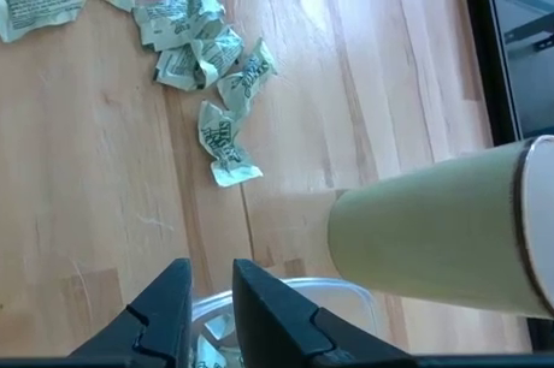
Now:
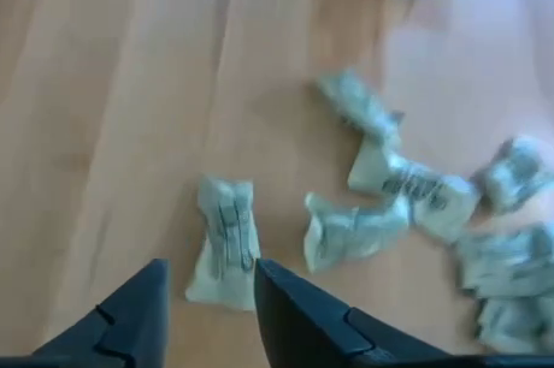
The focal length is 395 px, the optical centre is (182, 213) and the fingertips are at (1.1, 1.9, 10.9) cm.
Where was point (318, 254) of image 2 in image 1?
[10, 25]
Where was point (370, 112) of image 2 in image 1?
out of view
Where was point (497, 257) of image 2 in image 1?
[163, 17]
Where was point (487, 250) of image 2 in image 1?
[155, 12]
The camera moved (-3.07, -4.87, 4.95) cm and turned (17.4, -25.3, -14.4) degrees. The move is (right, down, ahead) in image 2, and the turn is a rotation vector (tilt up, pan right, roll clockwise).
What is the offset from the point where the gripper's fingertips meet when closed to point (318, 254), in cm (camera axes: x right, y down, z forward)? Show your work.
In image 1: (10, 25)
Lens distortion: small
Without the rotation = (10, 25) rotated by (-17.4, 25.3, 14.4) degrees = (230, 154)
Shift in y = 154 - 254 = -100 px
Pixels from centre = 154 - 213 = -59 px
Depth = (focal length * move down - pixels from centre * move ahead) / shift = (395 * (-4.87) - (-59) * 4.95) / (-100) = (-1923.65 - (-292.05)) / (-100) = -1631.6 / (-100) = 16.3 cm
Right of the camera = (x - centre x) * depth / focal length = (318 - 182) * 16.3 / 395 = 5.6 cm
Down from the camera = (y - centre y) * depth / focal length = (254 - 213) * 16.3 / 395 = 1.7 cm
From the fingertips = (right, down, depth) - fingertips = (5.6, 1.7, 16.3) - (1.1, 1.9, 10.9) = (4.5, -0.2, 5.4) cm
Is that point where the fingertips would close? no
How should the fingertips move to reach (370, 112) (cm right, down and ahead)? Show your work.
In image 1: out of view, so can't triangulate
Depth: about 18.1 cm
Right of the camera = (x - centre x) * depth / focal length = (370 - 182) * 18.1 / 395 = 8.6 cm
Down from the camera = (y - centre y) * depth / focal length = (112 - 213) * 18.1 / 395 = -4.6 cm
From the fingertips = (right, down, depth) - fingertips = (8.6, -4.6, 18.1) - (1.1, 1.9, 10.9) = (7.5, -6.5, 7.2) cm
Is that point where the fingertips would close? no
